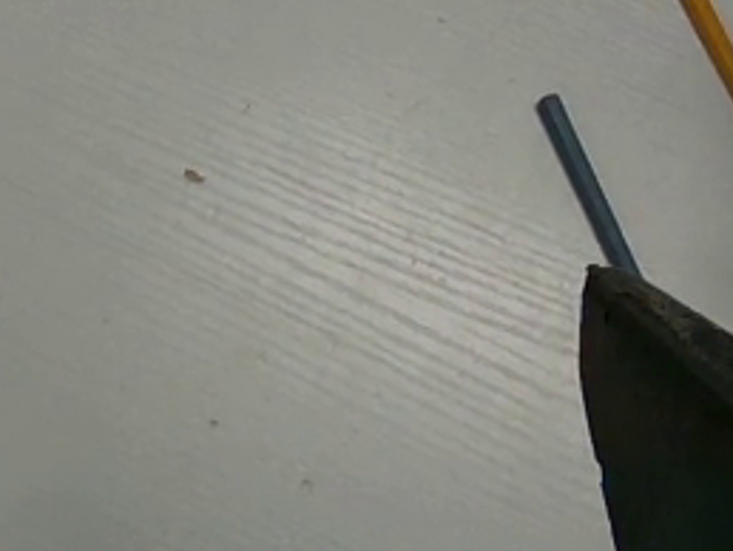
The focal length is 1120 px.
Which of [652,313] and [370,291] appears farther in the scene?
[370,291]

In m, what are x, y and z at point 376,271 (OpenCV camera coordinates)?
(0.003, -0.002, 0.366)

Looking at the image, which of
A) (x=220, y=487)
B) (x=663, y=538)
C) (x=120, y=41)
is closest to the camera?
(x=663, y=538)

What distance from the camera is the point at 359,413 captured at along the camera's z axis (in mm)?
357

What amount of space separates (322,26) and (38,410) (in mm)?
158

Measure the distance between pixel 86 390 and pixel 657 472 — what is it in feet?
0.853

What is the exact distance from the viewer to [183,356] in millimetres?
355

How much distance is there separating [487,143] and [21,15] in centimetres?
16.5

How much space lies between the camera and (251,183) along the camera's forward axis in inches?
14.45

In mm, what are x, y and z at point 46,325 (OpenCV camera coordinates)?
(-102, 16, 353)

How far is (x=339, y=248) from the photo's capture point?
14.41 inches

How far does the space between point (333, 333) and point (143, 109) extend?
9.8 centimetres

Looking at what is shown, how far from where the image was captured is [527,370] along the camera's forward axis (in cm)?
36.4

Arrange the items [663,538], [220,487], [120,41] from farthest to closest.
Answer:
[120,41] > [220,487] > [663,538]

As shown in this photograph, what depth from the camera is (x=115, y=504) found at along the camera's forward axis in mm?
345

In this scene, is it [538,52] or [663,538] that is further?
[538,52]

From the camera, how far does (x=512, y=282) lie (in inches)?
14.53

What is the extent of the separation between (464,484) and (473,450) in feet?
0.035

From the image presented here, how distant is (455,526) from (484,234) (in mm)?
93

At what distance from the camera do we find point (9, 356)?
0.349 meters

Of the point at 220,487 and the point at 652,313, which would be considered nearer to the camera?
the point at 652,313

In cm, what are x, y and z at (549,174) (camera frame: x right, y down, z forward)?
(6.1, -3.4, 37.7)

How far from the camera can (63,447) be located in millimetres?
346
